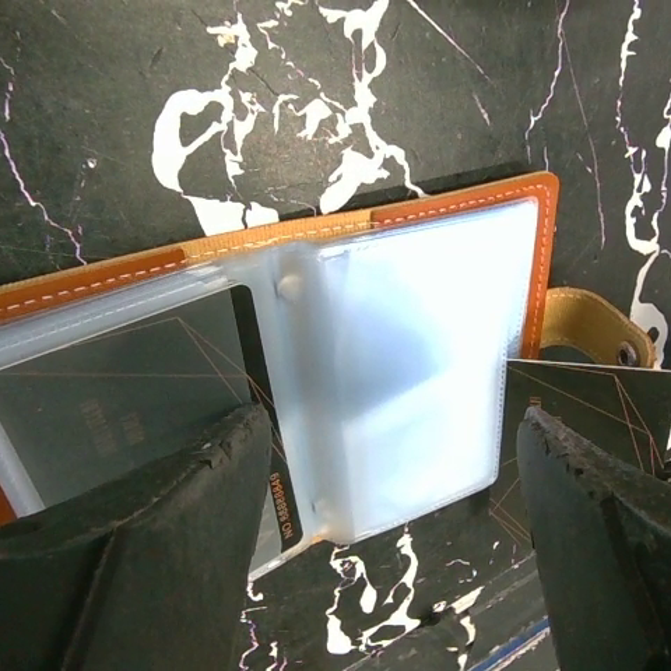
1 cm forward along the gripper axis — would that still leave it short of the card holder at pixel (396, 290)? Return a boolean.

true

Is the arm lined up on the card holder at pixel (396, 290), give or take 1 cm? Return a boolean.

false

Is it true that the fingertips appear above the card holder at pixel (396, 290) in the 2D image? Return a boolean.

false

